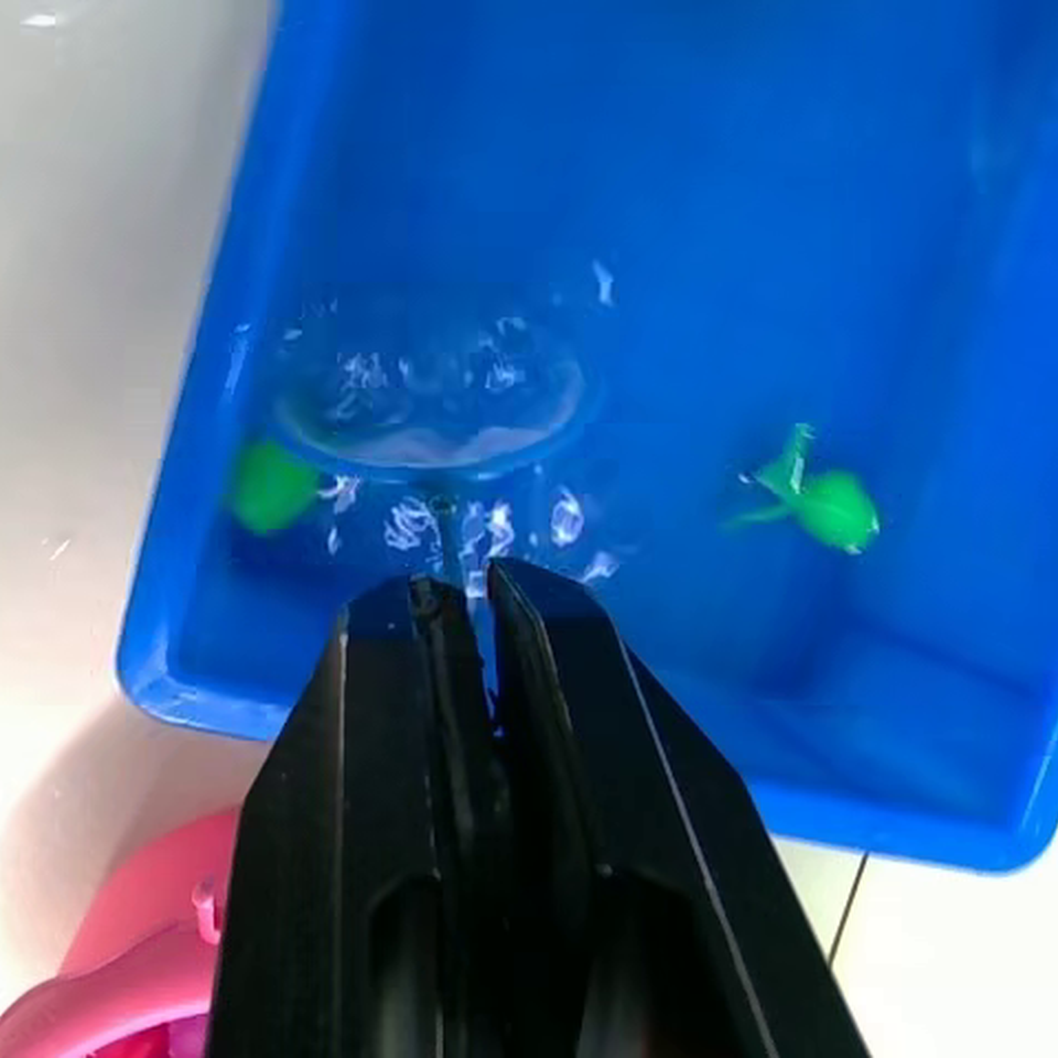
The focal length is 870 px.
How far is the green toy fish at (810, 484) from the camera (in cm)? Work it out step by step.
Real span ~ 3.2 cm
Edge pixels: (758, 471), (871, 500)
Span in pixels = sqrt((871 - 758)**2 + (500 - 471)**2) = 117 px
Distance from the camera = focal length * real span / span in pixels = 870 * 3.2 / 117 = 23.8 cm
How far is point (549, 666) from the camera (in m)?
0.070
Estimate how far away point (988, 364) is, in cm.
23.1
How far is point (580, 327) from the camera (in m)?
0.218
